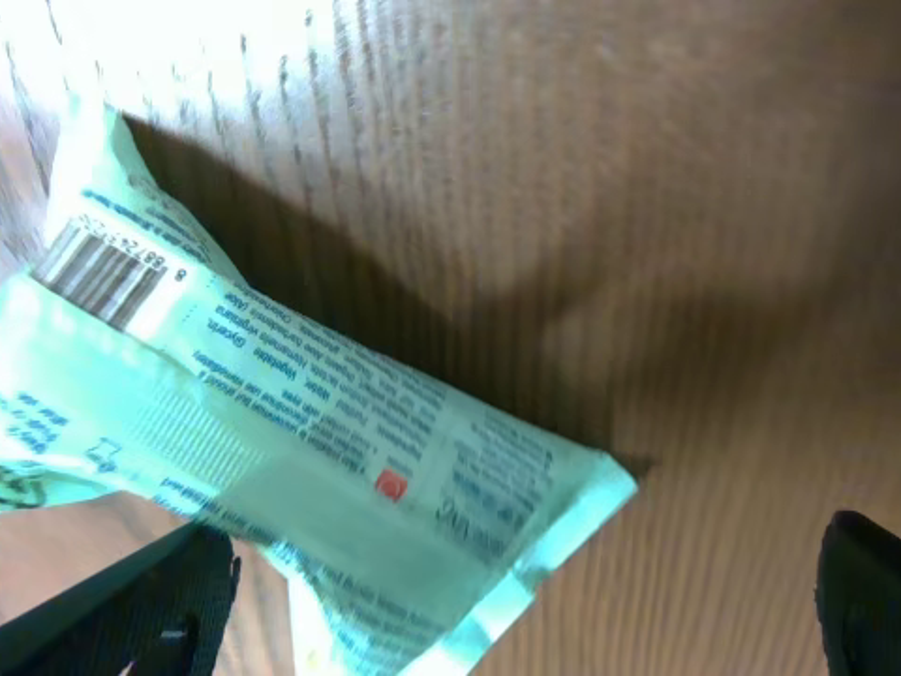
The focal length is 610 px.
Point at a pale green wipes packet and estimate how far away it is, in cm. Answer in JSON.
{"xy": [141, 384], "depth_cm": 9.2}
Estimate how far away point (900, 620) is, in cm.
7.4
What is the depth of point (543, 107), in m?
0.100
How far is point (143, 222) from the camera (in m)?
0.098
